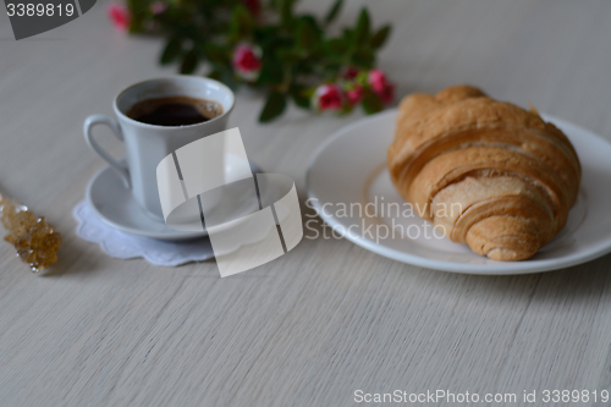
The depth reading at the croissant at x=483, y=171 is 17.4 inches.
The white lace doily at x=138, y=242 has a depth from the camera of 18.5 inches.
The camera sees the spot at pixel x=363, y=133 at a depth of 21.2 inches.
